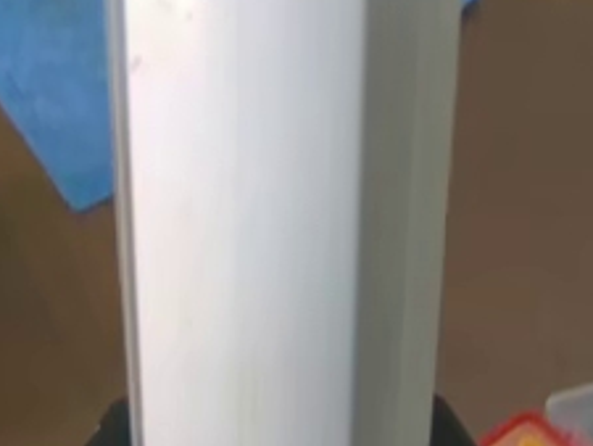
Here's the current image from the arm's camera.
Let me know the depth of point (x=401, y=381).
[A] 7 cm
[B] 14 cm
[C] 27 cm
[A]

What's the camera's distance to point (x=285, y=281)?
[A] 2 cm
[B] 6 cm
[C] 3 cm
[B]

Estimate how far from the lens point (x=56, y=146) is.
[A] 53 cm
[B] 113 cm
[A]

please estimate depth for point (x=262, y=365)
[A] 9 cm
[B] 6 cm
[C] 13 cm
[B]

